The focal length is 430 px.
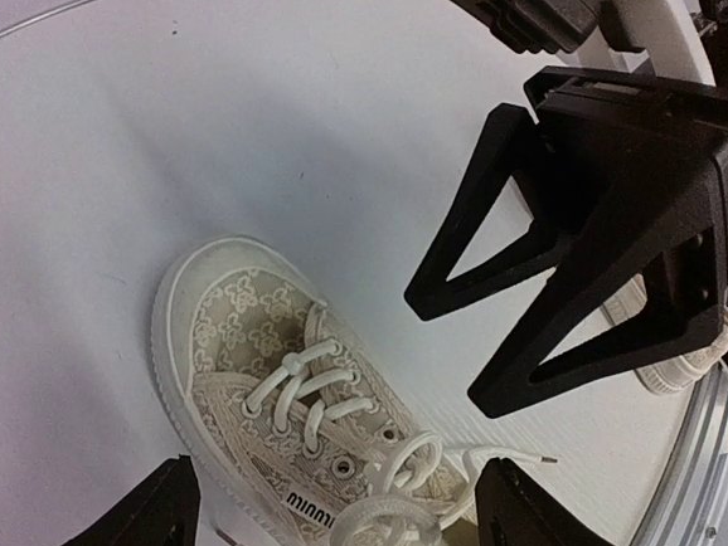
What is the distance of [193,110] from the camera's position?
0.296 meters

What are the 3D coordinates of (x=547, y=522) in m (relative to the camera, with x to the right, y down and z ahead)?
(0.034, 0.046, 0.065)

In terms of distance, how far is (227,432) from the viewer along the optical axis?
0.539ft

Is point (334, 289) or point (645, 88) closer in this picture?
point (645, 88)

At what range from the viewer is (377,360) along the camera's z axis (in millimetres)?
251

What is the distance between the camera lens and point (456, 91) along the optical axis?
0.404 m

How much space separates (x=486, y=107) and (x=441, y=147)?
101 millimetres

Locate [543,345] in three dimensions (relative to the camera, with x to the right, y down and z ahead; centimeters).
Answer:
(4.3, 1.7, 9.5)

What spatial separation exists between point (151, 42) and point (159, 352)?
11.89 inches

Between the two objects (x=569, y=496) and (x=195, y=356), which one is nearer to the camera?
(x=195, y=356)

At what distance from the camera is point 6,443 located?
16.1 centimetres

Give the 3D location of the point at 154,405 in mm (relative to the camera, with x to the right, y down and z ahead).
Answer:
(-110, 71, 200)

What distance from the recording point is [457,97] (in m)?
0.398

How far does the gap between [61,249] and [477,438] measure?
28.3 centimetres

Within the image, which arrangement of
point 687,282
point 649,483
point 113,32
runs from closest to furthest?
1. point 687,282
2. point 649,483
3. point 113,32

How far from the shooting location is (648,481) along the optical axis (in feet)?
0.879

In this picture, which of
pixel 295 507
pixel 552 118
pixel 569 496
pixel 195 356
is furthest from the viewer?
pixel 569 496

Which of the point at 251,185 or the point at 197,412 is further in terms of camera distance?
the point at 251,185

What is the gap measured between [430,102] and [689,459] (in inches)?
16.04

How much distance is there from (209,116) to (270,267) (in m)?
0.168

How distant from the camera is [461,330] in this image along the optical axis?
278 mm

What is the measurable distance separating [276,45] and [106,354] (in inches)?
12.13

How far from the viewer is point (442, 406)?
249 mm
